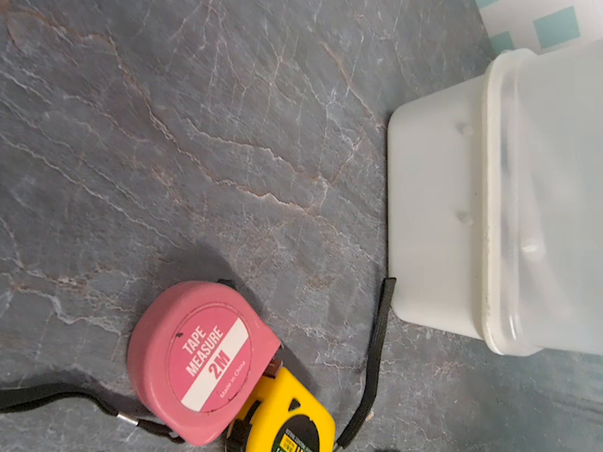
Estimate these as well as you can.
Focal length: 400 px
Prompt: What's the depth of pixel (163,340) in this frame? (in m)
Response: 0.145 meters

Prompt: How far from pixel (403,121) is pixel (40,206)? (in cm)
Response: 22.0 centimeters

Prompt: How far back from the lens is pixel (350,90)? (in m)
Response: 0.263 meters

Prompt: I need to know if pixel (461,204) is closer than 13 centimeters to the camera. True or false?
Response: false

